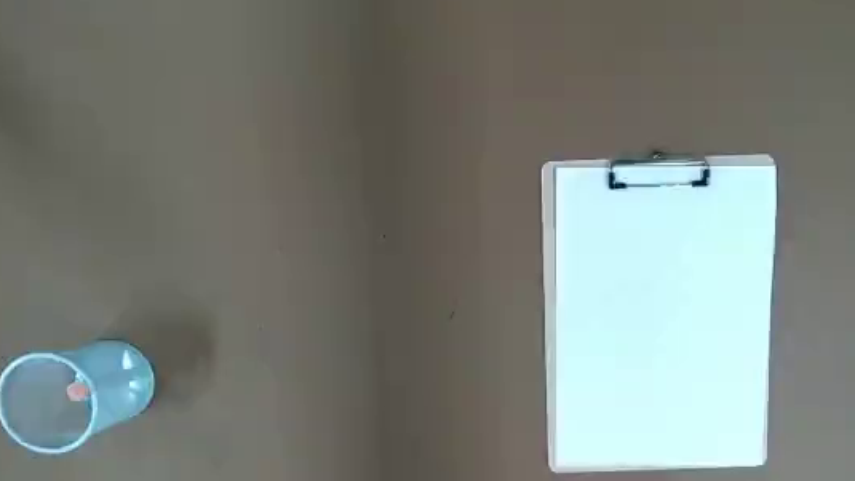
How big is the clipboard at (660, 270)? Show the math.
Physical size ≈ 31.4 cm
Edge pixels: (658, 152), (665, 468)
Apparent size = √((665 - 658)² + (468 - 152)²) = 316 px
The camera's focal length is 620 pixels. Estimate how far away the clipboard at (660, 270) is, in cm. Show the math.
Distance = focal length × physical size / apparent size = 620 × 31.4 / 316 = 61.6 cm
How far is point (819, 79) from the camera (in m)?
0.58
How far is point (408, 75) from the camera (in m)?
0.58
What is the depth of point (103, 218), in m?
0.60
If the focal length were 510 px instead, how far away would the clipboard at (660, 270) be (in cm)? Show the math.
Distance = focal length × physical size / apparent size = 510 × 31.4 / 316 = 50.7 cm
